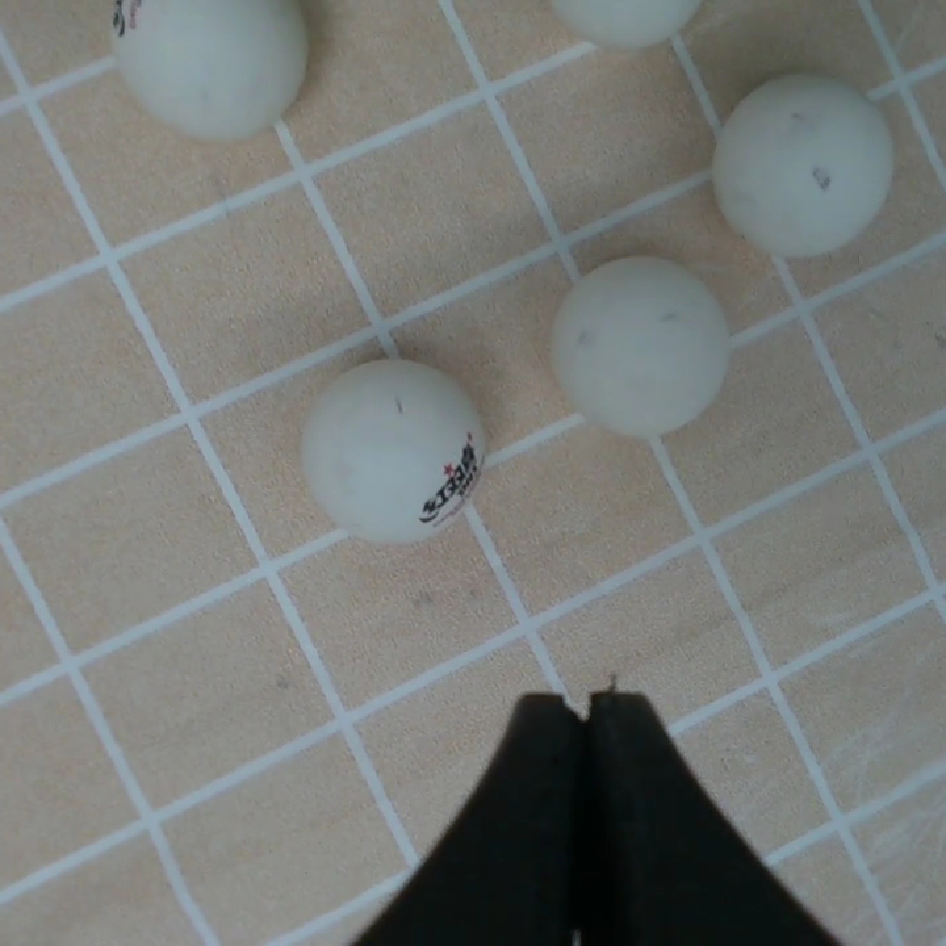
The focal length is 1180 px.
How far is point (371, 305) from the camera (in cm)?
27.8
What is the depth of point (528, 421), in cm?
28.3
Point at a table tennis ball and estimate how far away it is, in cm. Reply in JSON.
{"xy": [804, 153], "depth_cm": 25.5}
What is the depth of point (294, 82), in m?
0.255
